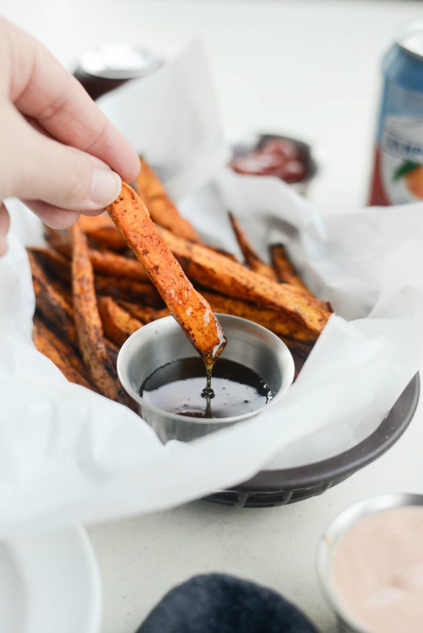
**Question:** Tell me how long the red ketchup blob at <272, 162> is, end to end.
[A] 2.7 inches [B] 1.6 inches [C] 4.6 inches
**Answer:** [B] 1.6 inches

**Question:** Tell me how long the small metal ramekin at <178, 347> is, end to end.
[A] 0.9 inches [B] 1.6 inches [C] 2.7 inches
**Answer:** [C] 2.7 inches

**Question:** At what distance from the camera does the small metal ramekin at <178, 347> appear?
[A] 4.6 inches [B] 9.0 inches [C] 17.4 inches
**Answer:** [C] 17.4 inches

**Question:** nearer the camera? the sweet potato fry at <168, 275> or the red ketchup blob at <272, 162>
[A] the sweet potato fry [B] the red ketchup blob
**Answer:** [A] the sweet potato fry

